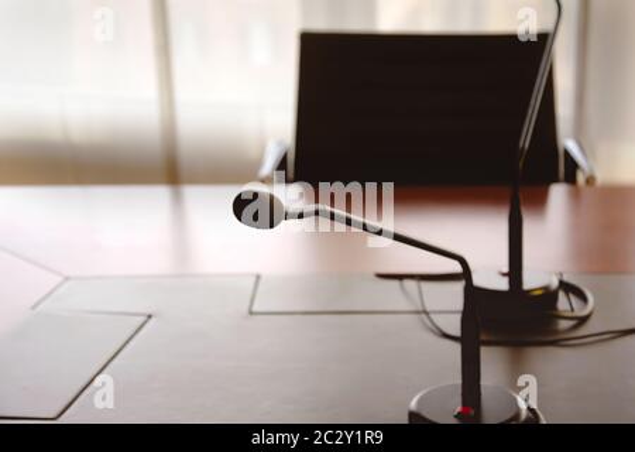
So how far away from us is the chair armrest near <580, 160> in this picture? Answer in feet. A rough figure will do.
Looking through the camera, the chair armrest near <580, 160> is about 7 feet away.
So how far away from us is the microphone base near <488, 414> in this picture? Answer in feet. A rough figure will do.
Looking through the camera, the microphone base near <488, 414> is about 4 feet away.
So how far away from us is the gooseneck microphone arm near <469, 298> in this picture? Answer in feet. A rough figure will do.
Looking through the camera, the gooseneck microphone arm near <469, 298> is about 4 feet away.
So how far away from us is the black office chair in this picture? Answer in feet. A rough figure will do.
Looking through the camera, the black office chair is about 8 feet away.
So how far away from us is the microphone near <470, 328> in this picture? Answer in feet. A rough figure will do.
Looking through the camera, the microphone near <470, 328> is about 4 feet away.
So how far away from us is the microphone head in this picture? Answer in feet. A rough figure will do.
Looking through the camera, the microphone head is about 3 feet away.
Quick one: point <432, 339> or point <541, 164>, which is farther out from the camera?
Measured from the camera, the farther of point <541, 164> and point <432, 339> is point <541, 164>.
